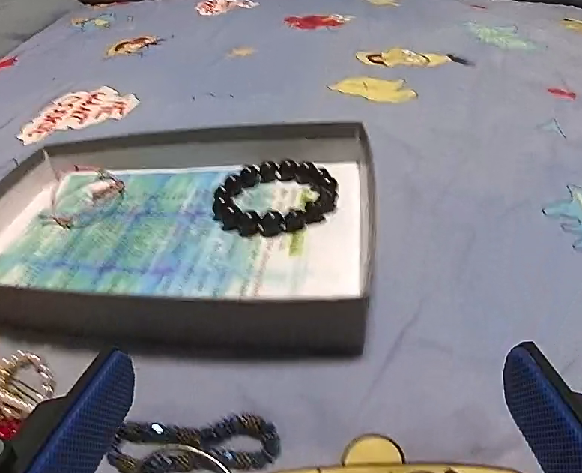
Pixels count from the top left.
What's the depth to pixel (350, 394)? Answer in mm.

It's 190 millimetres away.

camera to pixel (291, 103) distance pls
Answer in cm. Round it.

47 centimetres or so.

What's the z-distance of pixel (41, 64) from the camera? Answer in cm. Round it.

The camera is 73 centimetres from pixel (41, 64).

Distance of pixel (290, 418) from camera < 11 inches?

yep

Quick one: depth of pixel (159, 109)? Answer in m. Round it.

I'd estimate 0.50 metres.

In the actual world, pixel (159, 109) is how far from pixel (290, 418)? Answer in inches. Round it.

The distance is about 16 inches.

